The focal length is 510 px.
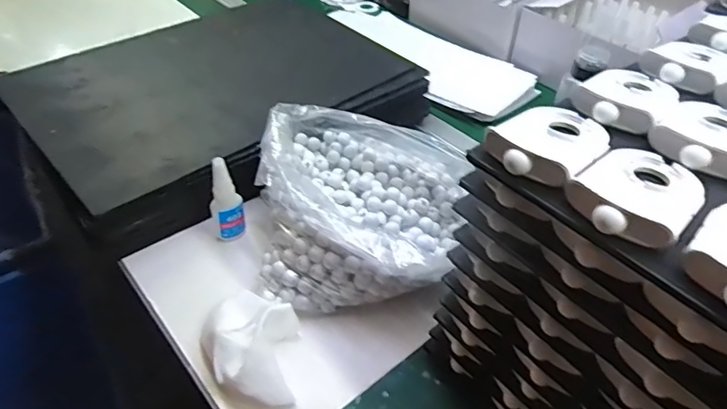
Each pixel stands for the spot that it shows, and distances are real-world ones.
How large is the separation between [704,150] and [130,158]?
54.1cm

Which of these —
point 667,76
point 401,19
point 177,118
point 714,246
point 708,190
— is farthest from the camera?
point 401,19

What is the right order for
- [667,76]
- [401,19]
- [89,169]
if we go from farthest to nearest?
[401,19]
[89,169]
[667,76]

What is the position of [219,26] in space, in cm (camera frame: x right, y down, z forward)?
(-23.9, -29.4, 84.0)

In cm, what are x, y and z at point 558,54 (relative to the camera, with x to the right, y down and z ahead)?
(32.3, -24.8, 83.9)

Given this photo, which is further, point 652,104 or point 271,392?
point 271,392

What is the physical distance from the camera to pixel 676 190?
28.8 cm

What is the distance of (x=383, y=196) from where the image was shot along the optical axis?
56.0 cm

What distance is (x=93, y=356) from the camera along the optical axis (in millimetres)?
1055

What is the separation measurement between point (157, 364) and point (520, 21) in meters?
1.029

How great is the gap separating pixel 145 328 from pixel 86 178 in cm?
65.8

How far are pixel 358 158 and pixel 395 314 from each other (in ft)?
0.651

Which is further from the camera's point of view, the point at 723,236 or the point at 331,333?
the point at 331,333

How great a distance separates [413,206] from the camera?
56.1cm

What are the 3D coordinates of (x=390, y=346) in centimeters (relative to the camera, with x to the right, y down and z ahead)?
(2.6, 13.7, 49.3)

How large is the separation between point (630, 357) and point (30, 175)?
4.001 ft

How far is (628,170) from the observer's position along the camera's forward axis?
29.8 cm

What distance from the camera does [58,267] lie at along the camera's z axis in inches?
35.87

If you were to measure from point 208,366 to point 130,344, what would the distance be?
762 millimetres

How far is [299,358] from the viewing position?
0.476 metres

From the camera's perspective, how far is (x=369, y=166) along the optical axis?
60.4 centimetres

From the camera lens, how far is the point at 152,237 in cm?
57.9
